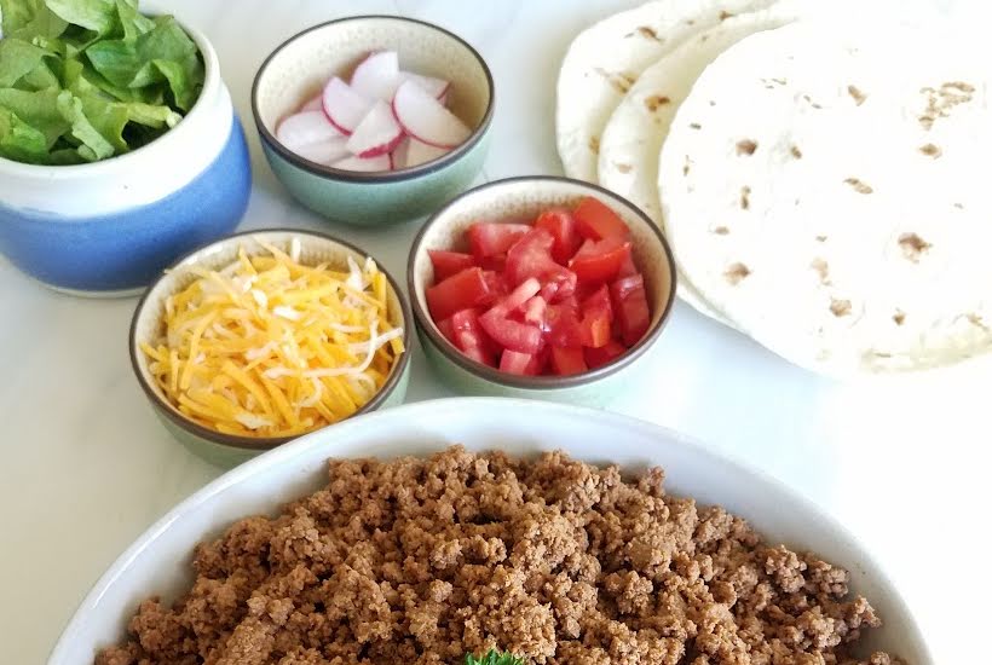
What depth does the camera see the tomato bowl located at (503, 329) at?
a) 0.949 m b) 1.538 m c) 2.495 m d) 0.585 m
d) 0.585 m
Check if the shredded cheese is closer to camera than the radish slice with red skin located at (427, 117).
a) Yes b) No
a) Yes
Camera distance of the brown rim of bowl located at (267, 439)?
a) 0.541 m b) 0.260 m c) 0.125 m
a) 0.541 m
Can you measure the radish slice with red skin located at (427, 117) to the tomato bowl located at (503, 329)?
a) 0.252 m b) 0.063 m c) 0.126 m
c) 0.126 m
